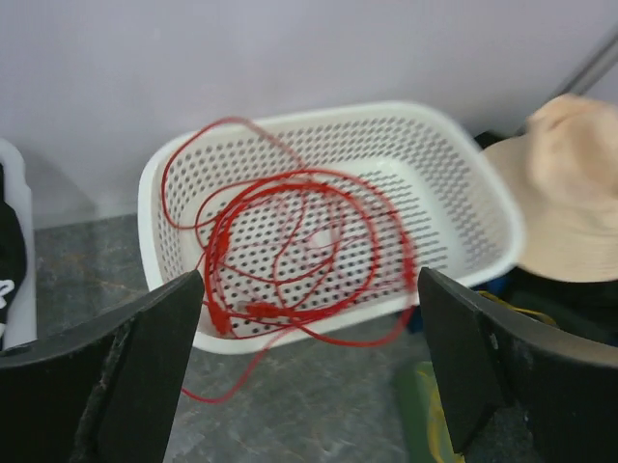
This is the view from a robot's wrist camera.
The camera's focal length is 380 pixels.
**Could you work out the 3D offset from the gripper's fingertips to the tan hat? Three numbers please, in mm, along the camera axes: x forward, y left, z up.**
(278, -280, 92)

